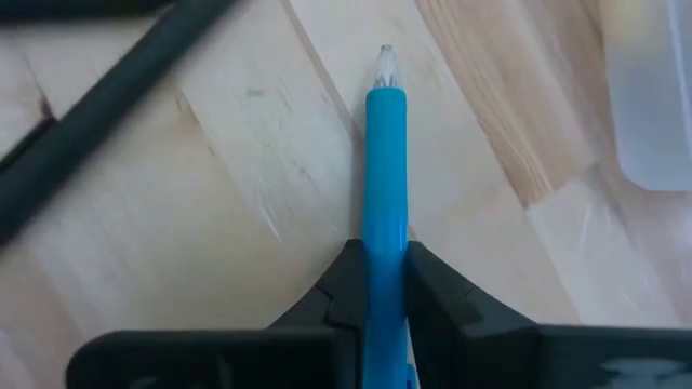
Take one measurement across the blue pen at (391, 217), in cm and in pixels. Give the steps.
Real size ≈ 1.2 cm
Opposite edges: (363, 217), (407, 217)
Size in the image = 407 - 363 = 44 px
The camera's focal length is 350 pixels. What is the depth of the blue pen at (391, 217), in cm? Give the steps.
Distance = focal length * real size / size in the image = 350 * 1.2 / 44 = 9.5 cm
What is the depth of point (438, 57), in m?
0.111
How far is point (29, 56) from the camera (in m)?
0.080
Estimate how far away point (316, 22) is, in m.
0.100
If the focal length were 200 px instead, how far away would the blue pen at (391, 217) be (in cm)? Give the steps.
Distance = focal length * real size / size in the image = 200 * 1.2 / 44 = 5.5 cm
